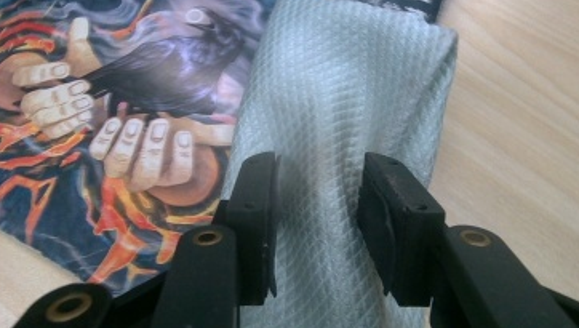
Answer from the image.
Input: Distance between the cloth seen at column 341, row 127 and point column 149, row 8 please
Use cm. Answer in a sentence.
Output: It comes to 10.1cm.
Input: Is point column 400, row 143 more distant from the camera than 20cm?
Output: No.
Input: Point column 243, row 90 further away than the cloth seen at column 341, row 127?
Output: Yes.
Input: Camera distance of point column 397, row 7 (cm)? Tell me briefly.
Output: 14.4cm from the camera.
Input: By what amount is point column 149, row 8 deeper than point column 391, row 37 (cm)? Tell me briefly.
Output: About 3.9cm further away.
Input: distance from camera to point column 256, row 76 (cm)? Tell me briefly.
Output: Somewhere near 10.6cm.
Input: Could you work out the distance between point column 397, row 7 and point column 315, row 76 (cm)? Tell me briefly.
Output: Roughly 7.2cm.
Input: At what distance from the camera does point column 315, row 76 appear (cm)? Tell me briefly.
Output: Roughly 9.9cm from the viewpoint.
